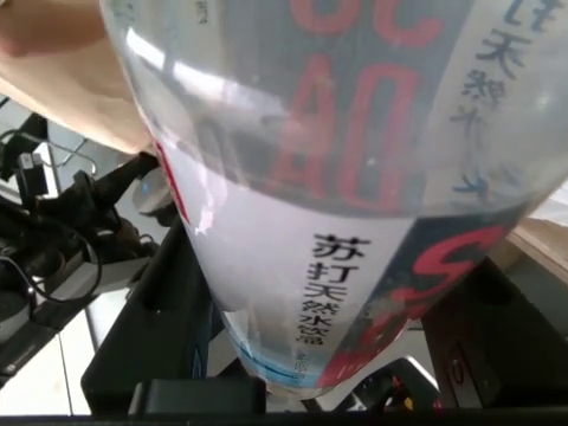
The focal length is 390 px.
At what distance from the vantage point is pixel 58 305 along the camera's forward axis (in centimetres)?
50.6

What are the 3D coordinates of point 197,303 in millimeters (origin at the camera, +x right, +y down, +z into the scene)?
(-19, 20, 86)

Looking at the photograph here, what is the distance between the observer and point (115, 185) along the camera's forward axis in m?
0.509

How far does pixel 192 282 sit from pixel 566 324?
1.107 meters

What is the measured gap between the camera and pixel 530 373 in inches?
2.74

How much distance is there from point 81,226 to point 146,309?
458 millimetres

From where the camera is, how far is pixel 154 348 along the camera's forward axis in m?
0.075

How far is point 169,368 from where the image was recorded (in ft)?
0.234

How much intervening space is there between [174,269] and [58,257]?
0.468 metres

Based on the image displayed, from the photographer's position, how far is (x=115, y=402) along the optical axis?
68mm

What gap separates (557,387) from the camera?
0.068 meters

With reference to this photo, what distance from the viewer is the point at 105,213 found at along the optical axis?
1.633 feet

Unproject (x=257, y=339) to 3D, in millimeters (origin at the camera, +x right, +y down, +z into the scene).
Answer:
(-6, 30, 91)

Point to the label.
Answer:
(370, 178)
